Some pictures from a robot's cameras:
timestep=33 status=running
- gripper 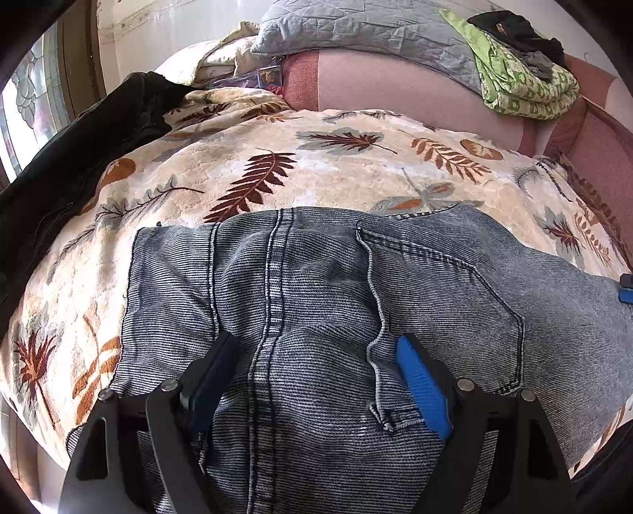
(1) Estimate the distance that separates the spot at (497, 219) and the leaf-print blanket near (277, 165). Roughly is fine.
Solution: About 28 centimetres
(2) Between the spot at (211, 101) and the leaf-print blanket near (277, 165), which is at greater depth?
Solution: The spot at (211, 101)
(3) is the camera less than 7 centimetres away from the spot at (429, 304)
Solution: No
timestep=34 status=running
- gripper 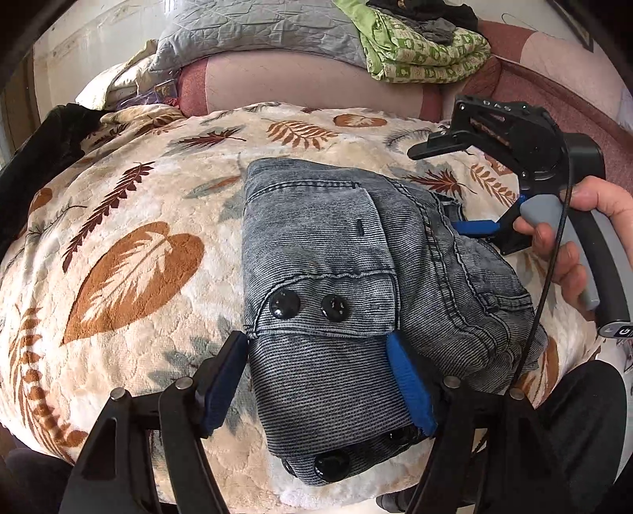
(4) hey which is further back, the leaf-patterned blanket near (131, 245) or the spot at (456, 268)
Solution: The leaf-patterned blanket near (131, 245)
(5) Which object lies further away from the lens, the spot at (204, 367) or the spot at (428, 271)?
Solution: The spot at (428, 271)
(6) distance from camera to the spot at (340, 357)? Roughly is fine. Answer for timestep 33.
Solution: About 10 centimetres
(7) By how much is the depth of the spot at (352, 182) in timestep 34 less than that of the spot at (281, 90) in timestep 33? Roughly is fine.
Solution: 34 centimetres
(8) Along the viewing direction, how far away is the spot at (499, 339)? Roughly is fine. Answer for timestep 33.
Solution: About 12 centimetres
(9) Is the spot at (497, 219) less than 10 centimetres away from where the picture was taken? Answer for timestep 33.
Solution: No
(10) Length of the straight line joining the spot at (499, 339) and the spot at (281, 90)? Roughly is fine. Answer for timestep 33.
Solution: About 68 centimetres
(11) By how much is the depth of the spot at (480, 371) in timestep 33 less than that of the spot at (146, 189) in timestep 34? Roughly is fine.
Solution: 14 centimetres
